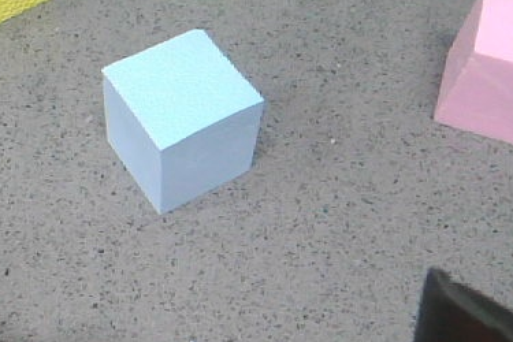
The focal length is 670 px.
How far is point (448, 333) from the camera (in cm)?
9.2
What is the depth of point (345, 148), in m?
0.39
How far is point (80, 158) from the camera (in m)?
0.38
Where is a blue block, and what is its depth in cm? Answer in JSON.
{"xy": [182, 114], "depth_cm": 32.0}
